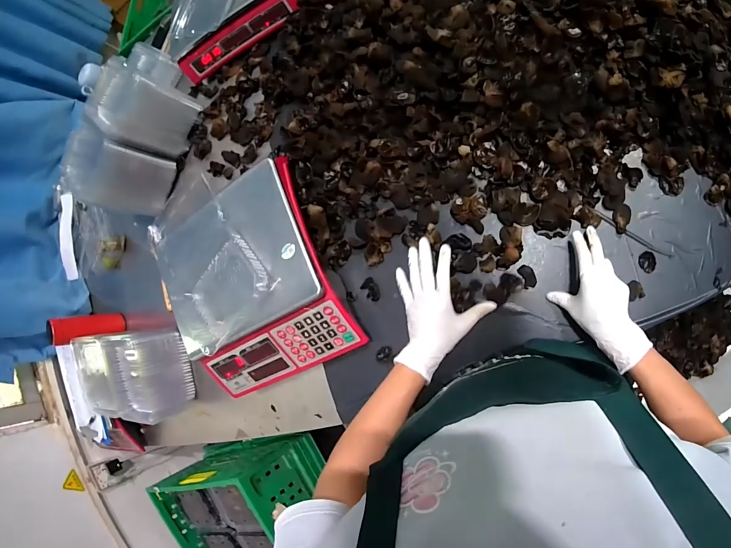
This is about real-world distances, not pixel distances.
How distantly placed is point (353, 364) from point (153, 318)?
62.5cm

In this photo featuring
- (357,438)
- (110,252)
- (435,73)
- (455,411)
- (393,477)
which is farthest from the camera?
(110,252)

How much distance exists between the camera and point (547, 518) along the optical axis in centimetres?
17.7

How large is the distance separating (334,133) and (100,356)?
632mm

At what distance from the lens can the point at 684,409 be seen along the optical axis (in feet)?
0.964

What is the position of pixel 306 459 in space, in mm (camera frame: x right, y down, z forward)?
(-136, 394, 736)

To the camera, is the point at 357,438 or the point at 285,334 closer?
the point at 357,438

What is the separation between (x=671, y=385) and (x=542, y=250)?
0.847 ft

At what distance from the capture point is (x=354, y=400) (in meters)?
0.583

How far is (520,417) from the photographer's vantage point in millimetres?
256

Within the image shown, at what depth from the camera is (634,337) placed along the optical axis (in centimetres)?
36.0

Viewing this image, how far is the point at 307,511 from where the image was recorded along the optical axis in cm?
29.9

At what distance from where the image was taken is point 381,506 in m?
0.242

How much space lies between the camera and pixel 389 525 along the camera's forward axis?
222 mm

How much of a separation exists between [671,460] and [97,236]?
1028mm

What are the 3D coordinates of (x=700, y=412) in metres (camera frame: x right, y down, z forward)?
(0.373, 0.173, 0.286)

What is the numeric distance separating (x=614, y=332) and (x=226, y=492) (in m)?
0.738

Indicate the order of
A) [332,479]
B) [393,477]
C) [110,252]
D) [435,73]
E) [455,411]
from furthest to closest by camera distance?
[110,252] → [435,73] → [332,479] → [455,411] → [393,477]

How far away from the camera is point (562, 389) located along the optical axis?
26.6 centimetres

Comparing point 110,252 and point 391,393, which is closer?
point 391,393

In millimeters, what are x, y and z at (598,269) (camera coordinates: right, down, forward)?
(290, -2, 411)

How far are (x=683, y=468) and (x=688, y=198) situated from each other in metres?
0.431

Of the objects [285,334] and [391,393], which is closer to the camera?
[391,393]
